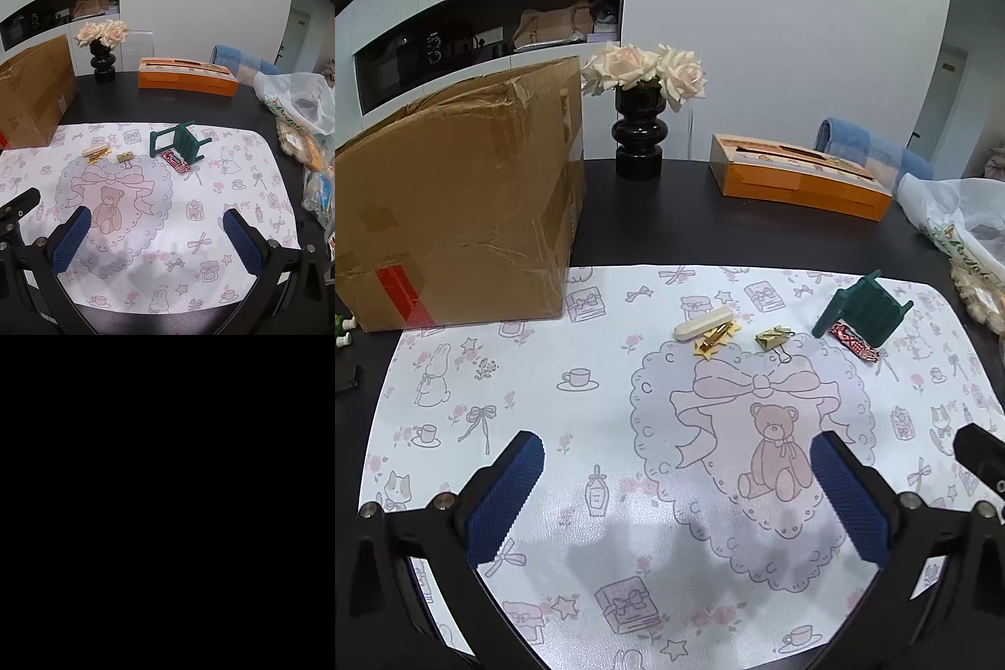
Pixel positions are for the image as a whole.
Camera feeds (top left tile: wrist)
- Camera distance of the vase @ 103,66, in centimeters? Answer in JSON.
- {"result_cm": 43}
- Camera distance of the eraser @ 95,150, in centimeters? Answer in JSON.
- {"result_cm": 30}
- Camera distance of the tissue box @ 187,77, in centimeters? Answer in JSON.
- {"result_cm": 44}
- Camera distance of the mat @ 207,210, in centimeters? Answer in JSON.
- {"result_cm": 27}
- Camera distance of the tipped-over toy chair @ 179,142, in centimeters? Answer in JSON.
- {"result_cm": 31}
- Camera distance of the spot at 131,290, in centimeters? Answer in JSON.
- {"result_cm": 18}
